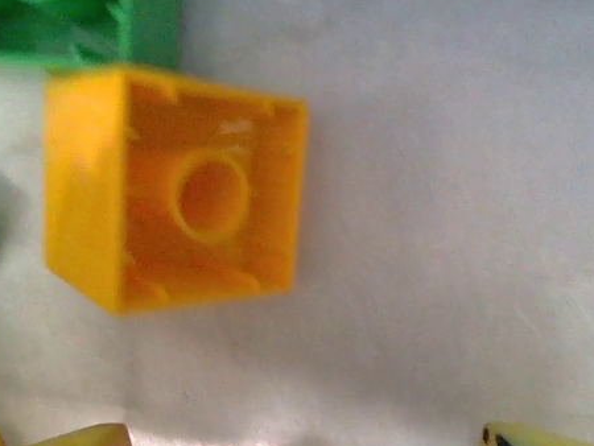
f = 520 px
Which border of the image, left or right, is farther from the orange lego @ (174, 173)? Return JSON.
Answer: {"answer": "right"}
To keep the orange lego @ (174, 173) in view, which half of the photo should you cover, the right or left? Return JSON.
Answer: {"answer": "right"}
